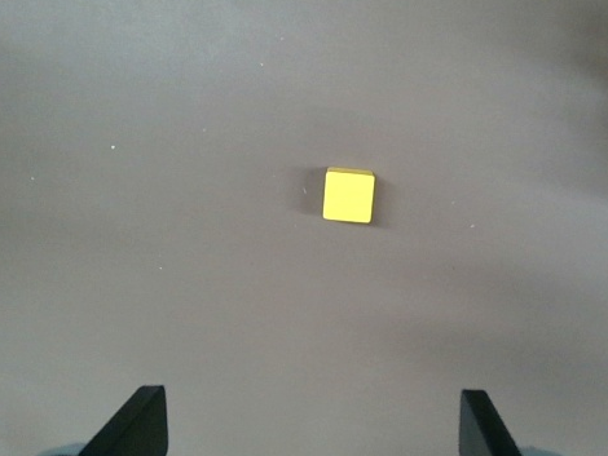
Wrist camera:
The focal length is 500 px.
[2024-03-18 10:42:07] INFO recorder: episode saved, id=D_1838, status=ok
Say whether the surface at (594, 359) is located less than 130 centimetres from the camera that shot this. Answer in JSON. Answer: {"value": true}
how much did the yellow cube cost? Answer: can't tell from a photo
Is the surface at (264, 115) at less than 23 centimetres from the camera? Answer in JSON. Answer: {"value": false}
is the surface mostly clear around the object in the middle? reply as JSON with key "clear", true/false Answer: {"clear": true}
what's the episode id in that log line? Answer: D_1838
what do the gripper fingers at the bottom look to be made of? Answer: looks like dark plastic or rubber
Let me know the depth of the block at (351, 195). [cm] No need to be exact. Answer in JSON. Answer: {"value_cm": 53}
